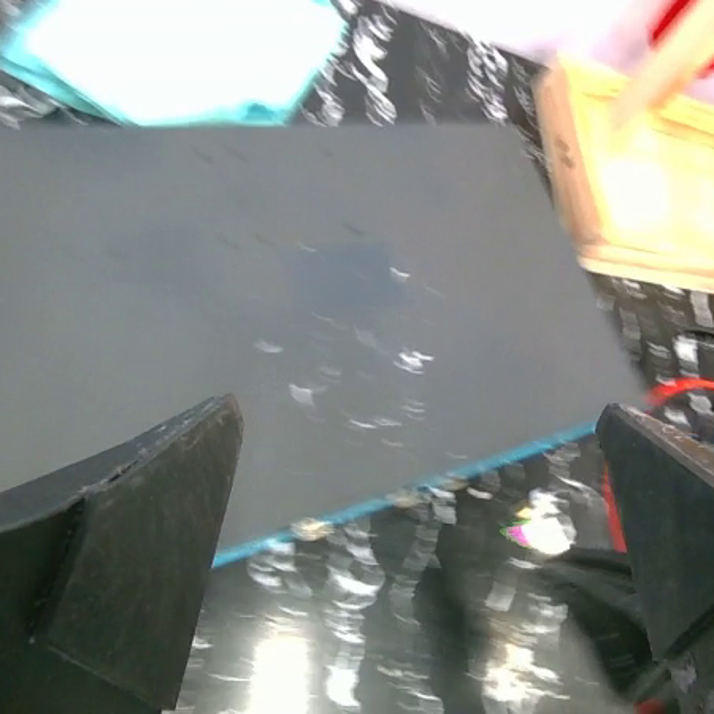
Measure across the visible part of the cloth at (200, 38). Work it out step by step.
Physical span: about 27.0 cm
Edges: (0, 38), (340, 38)
Apparent span = 340 - 0 = 340 px
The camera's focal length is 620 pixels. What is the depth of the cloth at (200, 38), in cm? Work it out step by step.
Distance = focal length * physical span / apparent span = 620 * 27.0 / 340 = 49.2 cm
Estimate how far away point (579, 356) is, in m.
0.487
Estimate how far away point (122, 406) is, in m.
0.334
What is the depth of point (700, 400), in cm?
58.8
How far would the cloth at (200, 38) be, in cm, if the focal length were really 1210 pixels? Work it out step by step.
Distance = focal length * physical span / apparent span = 1210 * 27.0 / 340 = 96.1 cm
